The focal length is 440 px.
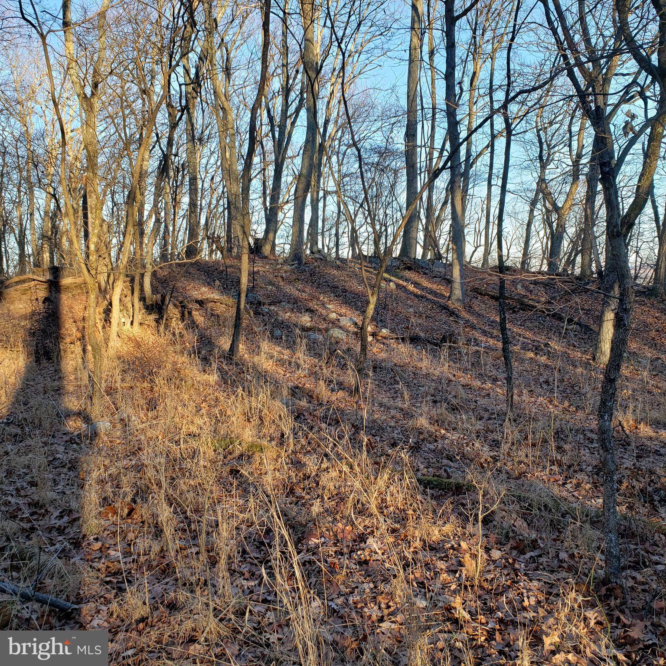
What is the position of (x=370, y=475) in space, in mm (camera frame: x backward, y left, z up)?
(-4348, -371, -1389)

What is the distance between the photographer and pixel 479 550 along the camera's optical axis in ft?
10.8

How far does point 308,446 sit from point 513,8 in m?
6.07

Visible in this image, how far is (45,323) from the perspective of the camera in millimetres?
9078

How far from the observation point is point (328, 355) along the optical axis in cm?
898

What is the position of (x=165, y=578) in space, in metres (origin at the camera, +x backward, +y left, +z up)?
(-3.24, 1.22, -1.79)

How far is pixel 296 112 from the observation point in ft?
58.5

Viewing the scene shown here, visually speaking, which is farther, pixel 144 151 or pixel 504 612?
pixel 144 151

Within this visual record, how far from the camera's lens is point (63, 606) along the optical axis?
2867 millimetres

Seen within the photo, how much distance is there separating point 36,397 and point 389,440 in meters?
4.98

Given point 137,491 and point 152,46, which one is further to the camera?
point 152,46

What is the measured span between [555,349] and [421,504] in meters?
7.85

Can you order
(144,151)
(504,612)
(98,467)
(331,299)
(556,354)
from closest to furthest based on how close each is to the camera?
1. (504,612)
2. (98,467)
3. (144,151)
4. (556,354)
5. (331,299)

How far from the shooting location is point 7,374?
285 inches

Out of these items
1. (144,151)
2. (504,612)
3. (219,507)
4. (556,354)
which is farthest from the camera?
(556,354)

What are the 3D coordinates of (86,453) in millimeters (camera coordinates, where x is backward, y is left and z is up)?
(-4910, 2717, -1329)

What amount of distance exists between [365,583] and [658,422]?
218 inches

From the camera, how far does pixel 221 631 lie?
2762 millimetres

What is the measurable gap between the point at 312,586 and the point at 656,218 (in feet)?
64.5

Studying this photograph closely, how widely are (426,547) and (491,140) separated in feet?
17.3

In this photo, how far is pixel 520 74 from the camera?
186 inches

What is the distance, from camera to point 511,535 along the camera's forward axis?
3.75 m

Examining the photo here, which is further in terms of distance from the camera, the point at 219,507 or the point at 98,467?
the point at 98,467
